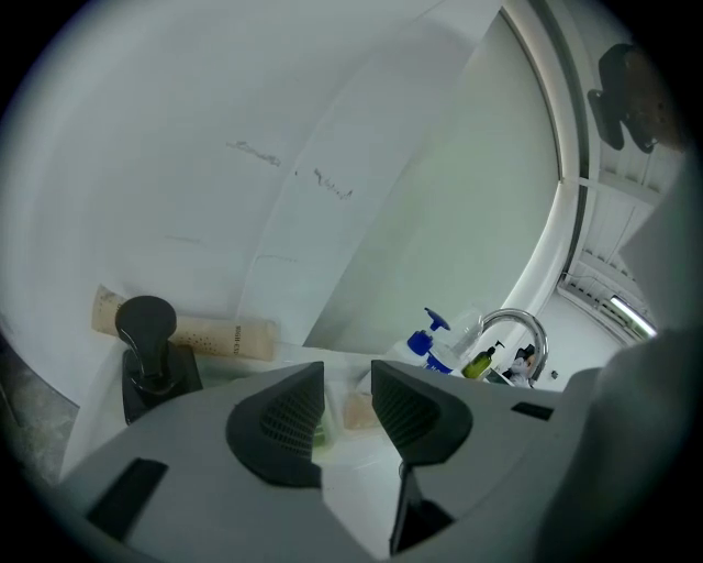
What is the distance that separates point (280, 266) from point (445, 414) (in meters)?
0.163

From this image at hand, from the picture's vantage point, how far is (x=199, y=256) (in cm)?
12.1

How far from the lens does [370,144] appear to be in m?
0.131

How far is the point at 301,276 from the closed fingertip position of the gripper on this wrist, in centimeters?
10.3

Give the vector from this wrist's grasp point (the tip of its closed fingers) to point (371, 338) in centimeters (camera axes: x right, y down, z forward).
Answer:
(6.5, 13.5, 43.2)

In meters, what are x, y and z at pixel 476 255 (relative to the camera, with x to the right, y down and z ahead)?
(0.487, -0.104, 0.547)

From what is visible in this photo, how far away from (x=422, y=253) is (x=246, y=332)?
44.6 cm

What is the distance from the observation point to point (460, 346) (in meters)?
0.218

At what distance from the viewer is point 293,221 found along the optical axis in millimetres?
142

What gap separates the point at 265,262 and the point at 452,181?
483 mm

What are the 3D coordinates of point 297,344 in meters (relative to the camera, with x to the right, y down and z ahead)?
(-0.071, 0.083, 0.208)

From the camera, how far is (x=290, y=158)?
116 mm

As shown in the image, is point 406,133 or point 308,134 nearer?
point 308,134

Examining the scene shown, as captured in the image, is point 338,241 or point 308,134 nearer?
point 308,134

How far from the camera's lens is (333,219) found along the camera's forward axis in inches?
6.07

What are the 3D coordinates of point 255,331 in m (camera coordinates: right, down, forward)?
(-0.103, 0.053, 0.163)

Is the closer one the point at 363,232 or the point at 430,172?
the point at 363,232

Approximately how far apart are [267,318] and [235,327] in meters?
0.036

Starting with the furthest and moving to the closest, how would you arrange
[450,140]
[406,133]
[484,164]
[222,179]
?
1. [484,164]
2. [450,140]
3. [406,133]
4. [222,179]

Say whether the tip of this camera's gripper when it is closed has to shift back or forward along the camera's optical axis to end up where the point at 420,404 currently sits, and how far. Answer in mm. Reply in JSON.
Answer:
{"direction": "back", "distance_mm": 54}

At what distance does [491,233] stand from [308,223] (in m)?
0.726

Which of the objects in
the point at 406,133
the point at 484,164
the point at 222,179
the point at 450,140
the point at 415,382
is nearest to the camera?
the point at 415,382

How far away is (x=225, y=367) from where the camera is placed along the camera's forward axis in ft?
0.470

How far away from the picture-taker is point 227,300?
150 millimetres

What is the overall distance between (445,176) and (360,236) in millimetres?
369

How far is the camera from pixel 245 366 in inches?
6.16

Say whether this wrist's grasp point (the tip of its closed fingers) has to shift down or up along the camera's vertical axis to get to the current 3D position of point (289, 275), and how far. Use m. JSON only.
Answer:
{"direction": "up", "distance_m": 0.061}
